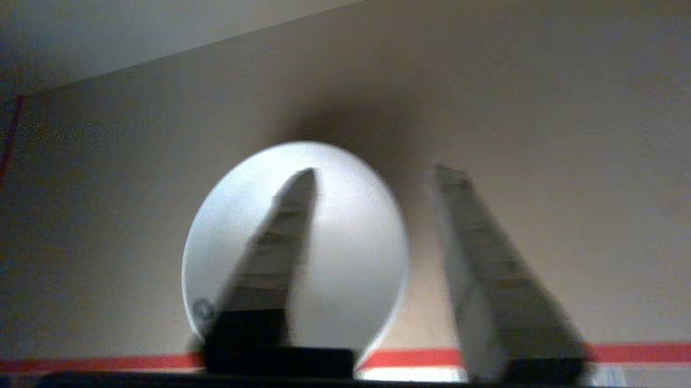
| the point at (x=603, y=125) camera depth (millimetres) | 204 |
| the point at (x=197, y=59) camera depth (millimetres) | 319 |
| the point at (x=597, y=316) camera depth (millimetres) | 177 |
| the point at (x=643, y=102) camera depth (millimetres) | 201 |
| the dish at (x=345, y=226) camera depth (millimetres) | 211 |
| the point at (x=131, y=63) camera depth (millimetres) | 342 |
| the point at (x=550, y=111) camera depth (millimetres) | 216 |
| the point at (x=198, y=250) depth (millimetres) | 189 |
